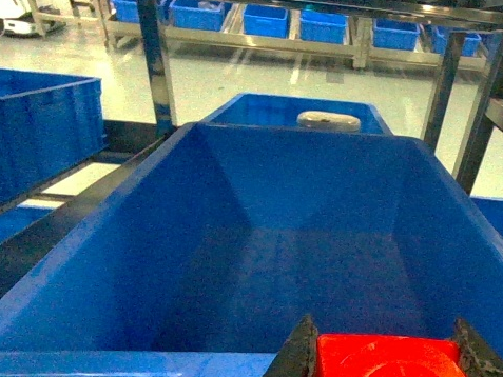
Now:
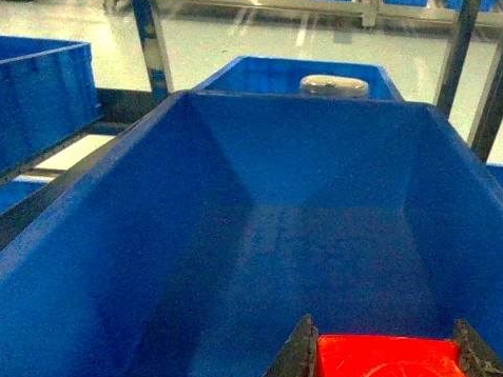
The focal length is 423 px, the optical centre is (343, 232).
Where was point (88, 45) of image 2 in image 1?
[98, 81]
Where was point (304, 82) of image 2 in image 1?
[301, 117]
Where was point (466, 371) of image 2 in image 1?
on the gripper
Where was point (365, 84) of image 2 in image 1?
[357, 120]
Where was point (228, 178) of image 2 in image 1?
[230, 203]
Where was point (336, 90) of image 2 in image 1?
[331, 124]
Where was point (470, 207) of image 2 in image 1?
[452, 227]
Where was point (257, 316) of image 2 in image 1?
[258, 327]
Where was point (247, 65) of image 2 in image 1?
[247, 101]
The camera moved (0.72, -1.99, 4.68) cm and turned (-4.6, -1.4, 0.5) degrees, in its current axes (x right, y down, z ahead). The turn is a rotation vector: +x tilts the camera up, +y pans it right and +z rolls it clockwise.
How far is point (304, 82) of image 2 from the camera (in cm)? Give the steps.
Match in image 1: (301, 117)
Lens distortion: small
Corrected for the turn = (301, 117) rotated by (4.6, 1.4, -0.5) degrees = (309, 80)
Shift in x = 309 - 304 = 5 px, too small to triangulate
Estimated depth ≈ 81.6 cm
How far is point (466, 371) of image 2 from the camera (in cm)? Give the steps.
Match in image 1: it moves with the camera, so can't triangulate
Estimated depth ≈ 7.7 cm
